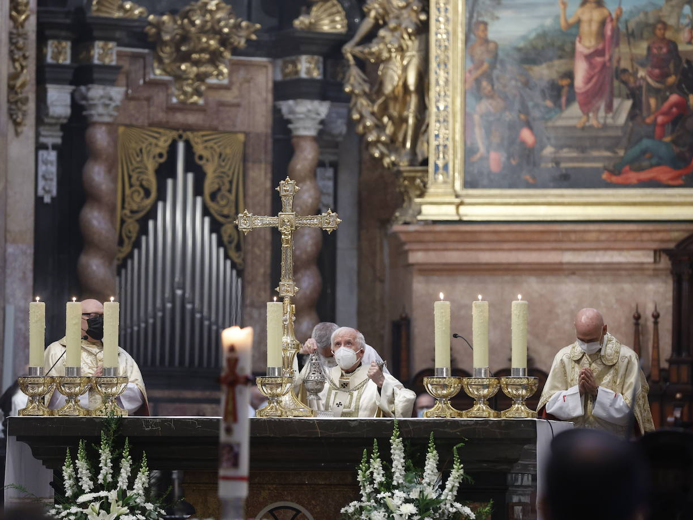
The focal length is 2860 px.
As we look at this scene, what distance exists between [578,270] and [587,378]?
11968mm

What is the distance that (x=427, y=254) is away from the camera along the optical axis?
2656 centimetres

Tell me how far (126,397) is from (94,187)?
13.5m

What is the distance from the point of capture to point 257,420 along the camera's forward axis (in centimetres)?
1214

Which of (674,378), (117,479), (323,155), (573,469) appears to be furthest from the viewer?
(323,155)

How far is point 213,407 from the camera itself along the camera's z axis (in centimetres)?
2811

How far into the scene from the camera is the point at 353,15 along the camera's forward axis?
97.0 ft

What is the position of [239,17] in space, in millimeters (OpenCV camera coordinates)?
(-1098, -2484, 29251)

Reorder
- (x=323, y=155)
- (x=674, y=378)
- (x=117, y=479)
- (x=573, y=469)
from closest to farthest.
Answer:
(x=573, y=469), (x=117, y=479), (x=674, y=378), (x=323, y=155)

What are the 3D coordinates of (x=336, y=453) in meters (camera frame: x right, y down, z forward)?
(-0.04, 0.83, 12.34)

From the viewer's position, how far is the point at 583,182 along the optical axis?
86.6 ft

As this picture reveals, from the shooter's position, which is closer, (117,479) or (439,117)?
(117,479)

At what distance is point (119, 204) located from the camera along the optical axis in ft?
93.1

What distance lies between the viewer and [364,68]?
1161 inches

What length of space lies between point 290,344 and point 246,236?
15750mm

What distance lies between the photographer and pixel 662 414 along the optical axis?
24811mm

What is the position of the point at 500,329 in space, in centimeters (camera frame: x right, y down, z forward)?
(143, 64, 2642)

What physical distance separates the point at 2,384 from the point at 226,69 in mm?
5389

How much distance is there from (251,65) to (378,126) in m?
2.46

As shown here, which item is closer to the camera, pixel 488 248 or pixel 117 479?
pixel 117 479

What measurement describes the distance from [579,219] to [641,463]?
794 inches

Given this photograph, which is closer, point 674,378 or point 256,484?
point 256,484

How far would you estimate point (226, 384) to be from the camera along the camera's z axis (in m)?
7.23
